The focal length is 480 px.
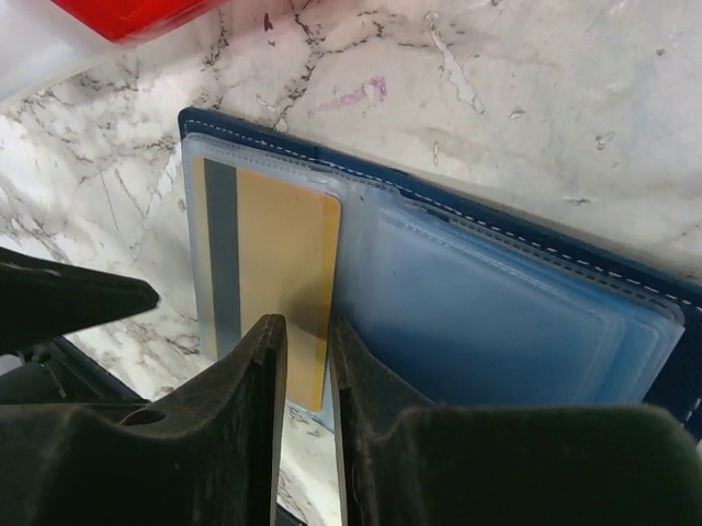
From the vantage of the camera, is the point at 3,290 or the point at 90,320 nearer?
the point at 3,290

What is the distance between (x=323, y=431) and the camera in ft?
0.600

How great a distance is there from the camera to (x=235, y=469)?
0.070 meters

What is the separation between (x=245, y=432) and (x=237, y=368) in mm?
20

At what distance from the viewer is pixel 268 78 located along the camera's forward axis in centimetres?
13.5

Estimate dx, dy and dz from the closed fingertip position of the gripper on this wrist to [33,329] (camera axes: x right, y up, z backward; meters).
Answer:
(-0.097, -0.003, -0.010)

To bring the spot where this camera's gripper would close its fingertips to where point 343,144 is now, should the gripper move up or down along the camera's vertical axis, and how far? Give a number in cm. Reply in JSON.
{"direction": "up", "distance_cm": 5.1}

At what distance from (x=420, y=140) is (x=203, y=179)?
3.08 inches

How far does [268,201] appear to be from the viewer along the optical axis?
0.142m

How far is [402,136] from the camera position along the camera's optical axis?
11.6 cm

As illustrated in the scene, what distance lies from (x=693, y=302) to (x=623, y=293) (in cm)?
1.1

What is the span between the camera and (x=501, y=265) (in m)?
0.102

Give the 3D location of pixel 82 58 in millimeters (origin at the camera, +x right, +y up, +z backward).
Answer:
(-80, 61, -136)

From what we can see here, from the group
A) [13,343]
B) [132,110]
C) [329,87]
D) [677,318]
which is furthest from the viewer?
[132,110]

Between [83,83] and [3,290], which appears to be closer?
[3,290]

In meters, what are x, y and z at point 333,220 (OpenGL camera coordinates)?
(-0.005, 0.011, -0.130)

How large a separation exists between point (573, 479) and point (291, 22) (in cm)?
12.4

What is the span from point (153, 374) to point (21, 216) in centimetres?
16.0

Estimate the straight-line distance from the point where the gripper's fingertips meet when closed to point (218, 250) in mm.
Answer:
45

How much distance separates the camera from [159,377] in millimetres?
266

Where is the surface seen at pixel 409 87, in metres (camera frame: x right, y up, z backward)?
(0.013, 0.040, -0.110)

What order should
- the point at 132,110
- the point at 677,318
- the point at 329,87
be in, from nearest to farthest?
the point at 677,318 → the point at 329,87 → the point at 132,110

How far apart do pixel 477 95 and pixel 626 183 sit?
0.034m

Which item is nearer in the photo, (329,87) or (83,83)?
(329,87)

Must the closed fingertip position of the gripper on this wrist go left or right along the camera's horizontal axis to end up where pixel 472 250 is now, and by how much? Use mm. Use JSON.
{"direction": "right", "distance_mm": 40}

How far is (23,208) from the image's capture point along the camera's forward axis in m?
0.311

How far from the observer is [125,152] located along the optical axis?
7.86 inches
